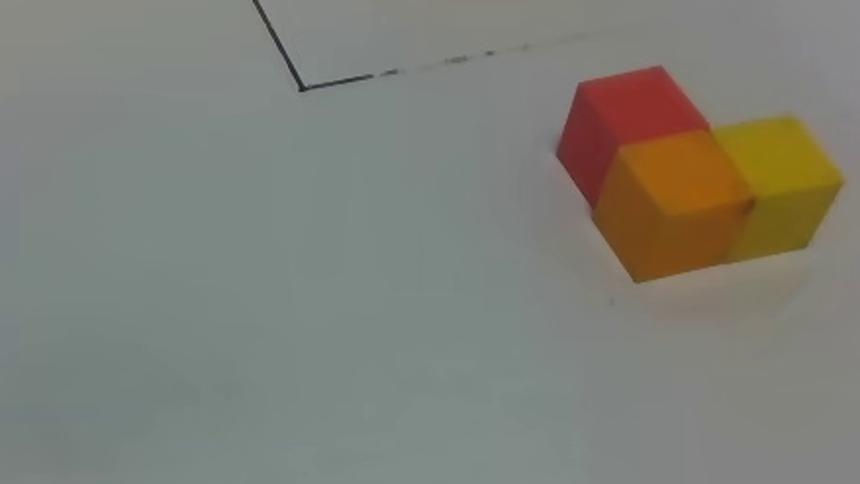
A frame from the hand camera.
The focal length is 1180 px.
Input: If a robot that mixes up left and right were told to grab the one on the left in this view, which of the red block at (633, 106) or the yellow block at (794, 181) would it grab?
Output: the yellow block
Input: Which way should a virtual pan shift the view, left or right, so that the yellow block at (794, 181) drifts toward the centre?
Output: right
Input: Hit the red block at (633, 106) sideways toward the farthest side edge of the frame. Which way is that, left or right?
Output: left
